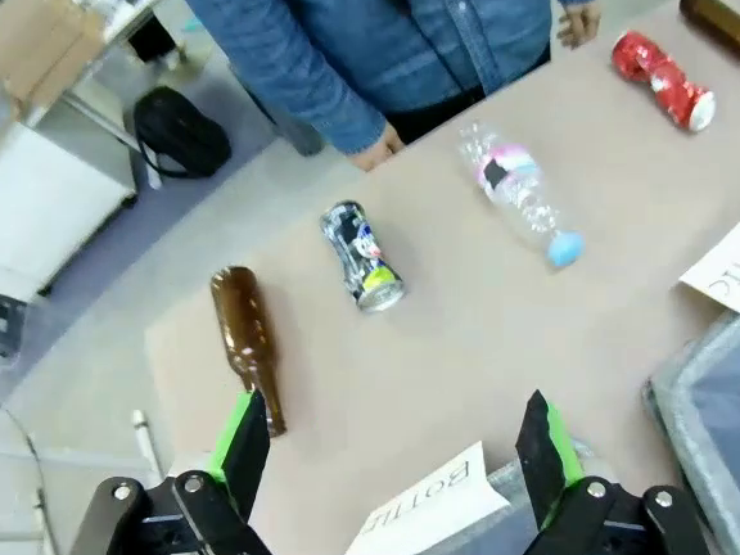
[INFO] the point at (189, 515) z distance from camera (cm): 8.0
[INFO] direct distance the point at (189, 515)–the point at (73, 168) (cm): 208.9
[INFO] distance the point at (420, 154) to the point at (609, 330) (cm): 26.6
